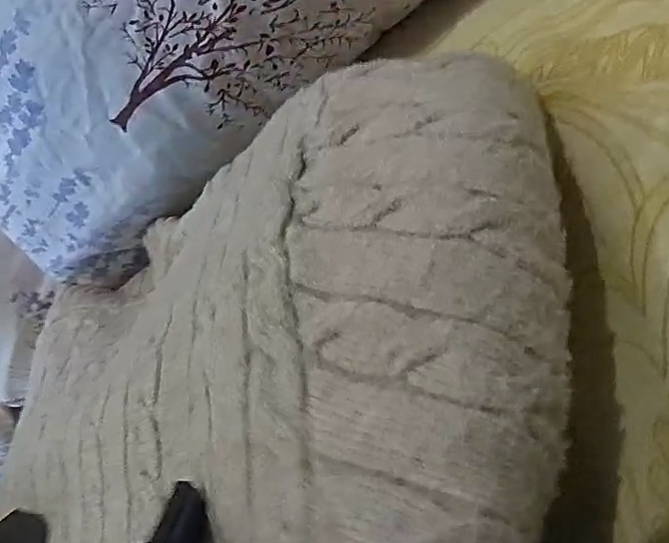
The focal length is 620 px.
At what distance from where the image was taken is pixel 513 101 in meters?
0.119

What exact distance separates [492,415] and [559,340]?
0.060ft

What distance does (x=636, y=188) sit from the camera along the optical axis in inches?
4.43

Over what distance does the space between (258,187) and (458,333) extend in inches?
2.72

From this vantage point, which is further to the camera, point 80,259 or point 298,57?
point 80,259

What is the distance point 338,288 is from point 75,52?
0.472 feet

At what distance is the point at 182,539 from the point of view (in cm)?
9.7

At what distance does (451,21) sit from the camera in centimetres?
17.9

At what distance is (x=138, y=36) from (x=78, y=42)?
0.075 ft

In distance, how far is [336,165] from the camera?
12.6cm

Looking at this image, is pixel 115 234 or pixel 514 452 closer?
pixel 514 452

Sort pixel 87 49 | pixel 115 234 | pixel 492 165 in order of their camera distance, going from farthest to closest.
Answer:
1. pixel 115 234
2. pixel 87 49
3. pixel 492 165

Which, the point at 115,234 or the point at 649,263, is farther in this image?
the point at 115,234

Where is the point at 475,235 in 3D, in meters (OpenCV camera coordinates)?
(0.023, -0.006, 0.101)

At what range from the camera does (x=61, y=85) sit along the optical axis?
0.203 meters

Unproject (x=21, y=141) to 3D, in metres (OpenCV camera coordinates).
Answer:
(-0.129, -0.057, 0.230)

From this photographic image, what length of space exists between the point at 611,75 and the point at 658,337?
6.2 cm

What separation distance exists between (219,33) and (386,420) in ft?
0.448

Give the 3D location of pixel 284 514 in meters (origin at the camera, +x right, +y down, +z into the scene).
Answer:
(-0.008, 0.040, 0.096)

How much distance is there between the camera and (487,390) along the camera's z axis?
0.090 meters

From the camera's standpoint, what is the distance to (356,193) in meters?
0.118

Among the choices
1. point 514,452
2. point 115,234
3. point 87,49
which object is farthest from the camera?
point 115,234

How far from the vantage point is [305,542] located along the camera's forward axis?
0.091m
